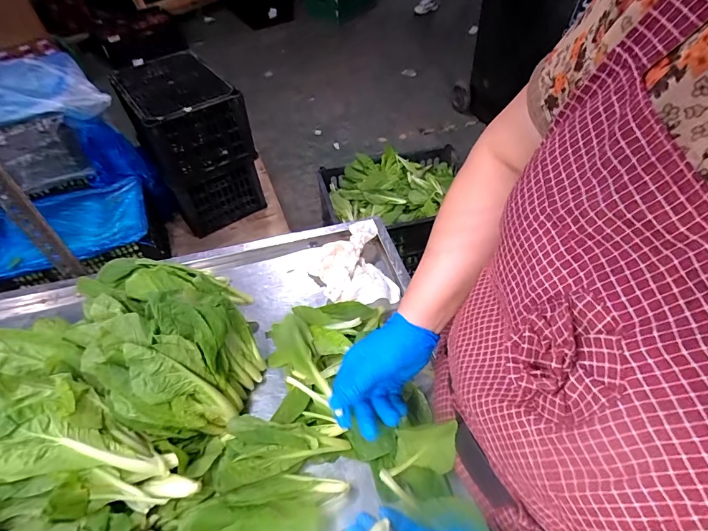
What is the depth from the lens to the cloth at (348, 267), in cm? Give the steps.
Opposite edges: (307, 266), (400, 297)
True size across the view: about 16.1 cm
Size in pixels = sqrt((400 - 307)^2 + (297 - 266)^2) = 98 px
Focal length: about 400 px
Depth = focal length * true size / size in pixels = 400 * 16.1 / 98 = 65.7 cm
